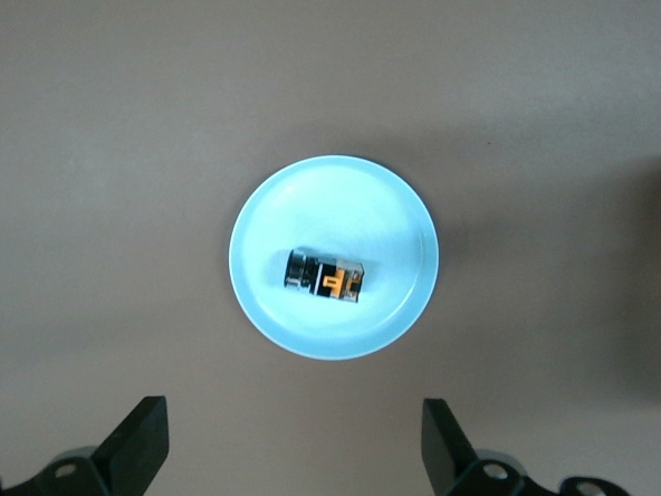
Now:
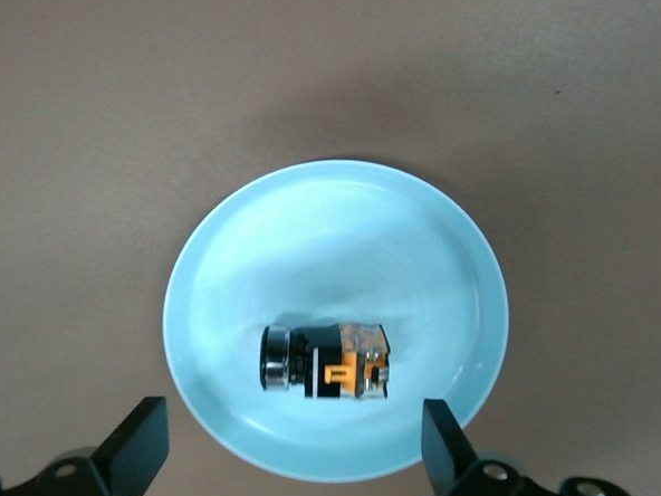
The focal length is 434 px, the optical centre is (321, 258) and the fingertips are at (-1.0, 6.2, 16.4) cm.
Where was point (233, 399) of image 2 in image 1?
[262, 294]
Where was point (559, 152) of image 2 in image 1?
[485, 178]
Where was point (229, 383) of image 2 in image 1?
[262, 283]
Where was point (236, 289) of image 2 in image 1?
[276, 226]
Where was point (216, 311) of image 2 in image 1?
[262, 237]
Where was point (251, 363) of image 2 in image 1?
[279, 272]
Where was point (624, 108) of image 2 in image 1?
[526, 160]
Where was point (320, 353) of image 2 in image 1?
[323, 268]
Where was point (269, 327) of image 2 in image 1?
[293, 251]
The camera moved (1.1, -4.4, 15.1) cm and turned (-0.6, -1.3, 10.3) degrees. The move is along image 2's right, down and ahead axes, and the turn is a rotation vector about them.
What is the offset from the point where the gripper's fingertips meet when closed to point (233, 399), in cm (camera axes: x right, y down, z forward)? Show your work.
Same point in image 1: (262, 294)
Lens distortion: small
Without the rotation = (262, 294) rotated by (0.6, 1.3, -10.3) degrees = (279, 298)
Parallax in y = 298 - 399 = -101 px
Pixels from centre = 298 - 258 = 40 px
Depth = (focal length * move down - pixels from centre * move ahead) / parallax = (434 * (-4.4) - 40 * 15.1) / (-101) = (-1909.6 - 604) / (-101) = -2513.6 / (-101) = 24.9 cm
Right of the camera = (x - centre x) * depth / focal length = (233 - 321) * 24.9 / 434 = -5.0 cm
Down from the camera = (y - centre y) * depth / focal length = (399 - 258) * 24.9 / 434 = 8.1 cm
Offset = (right, down, depth) - fingertips = (-5.0, 8.1, 24.9) - (-1.0, 6.2, 16.4) = (-4.0, 1.9, 8.5) cm
Between the fingers? no
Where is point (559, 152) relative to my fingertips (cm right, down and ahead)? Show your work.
Same point in image 1: (485, 178)
Lens distortion: small
Without the rotation = (485, 178) rotated by (0.6, 1.3, -10.3) degrees = (479, 143)
Parallax in x = 479 - 559 = -80 px
Pixels from centre = 479 - 321 = 158 px
Depth = (focal length * move right - pixels from centre * move ahead) / parallax = (434 * 1.1 - 158 * 15.1) / (-80) = (477.4 - 2385.8) / (-80) = -1908.4 / (-80) = 23.9 cm
Right of the camera = (x - centre x) * depth / focal length = (559 - 321) * 23.9 / 434 = 13.1 cm
Down from the camera = (y - centre y) * depth / focal length = (152 - 258) * 23.9 / 434 = -5.8 cm
Offset = (right, down, depth) - fingertips = (13.1, -5.8, 23.9) - (-1.0, 6.2, 16.4) = (14.1, -12.0, 7.5) cm
Between the fingers? no
